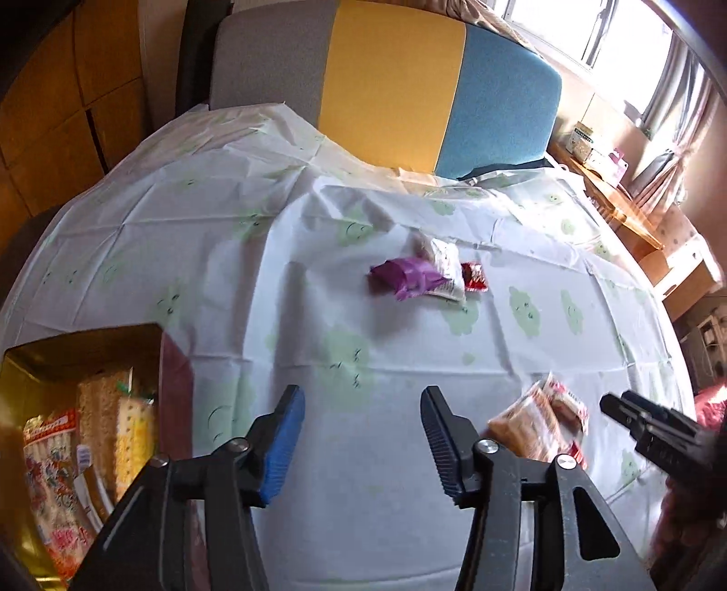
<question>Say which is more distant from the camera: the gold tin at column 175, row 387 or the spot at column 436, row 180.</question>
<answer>the spot at column 436, row 180</answer>
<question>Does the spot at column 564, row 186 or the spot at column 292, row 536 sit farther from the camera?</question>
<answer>the spot at column 564, row 186</answer>
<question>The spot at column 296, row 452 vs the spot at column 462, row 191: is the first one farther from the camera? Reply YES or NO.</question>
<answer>NO</answer>
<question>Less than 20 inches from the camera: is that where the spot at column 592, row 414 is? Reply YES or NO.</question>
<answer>YES</answer>
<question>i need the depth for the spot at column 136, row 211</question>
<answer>approximately 11.1 inches</answer>
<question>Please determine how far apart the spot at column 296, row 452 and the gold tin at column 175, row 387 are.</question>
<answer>approximately 3.8 inches</answer>
